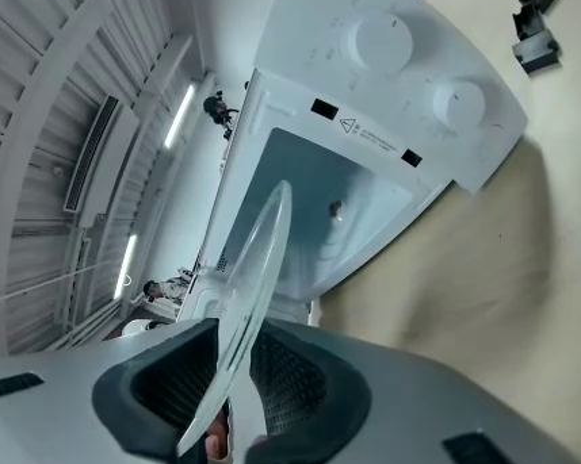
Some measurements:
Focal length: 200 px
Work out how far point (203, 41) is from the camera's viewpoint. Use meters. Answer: 2.46 metres
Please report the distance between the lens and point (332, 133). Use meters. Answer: 0.18 metres
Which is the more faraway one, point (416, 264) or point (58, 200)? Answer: point (58, 200)
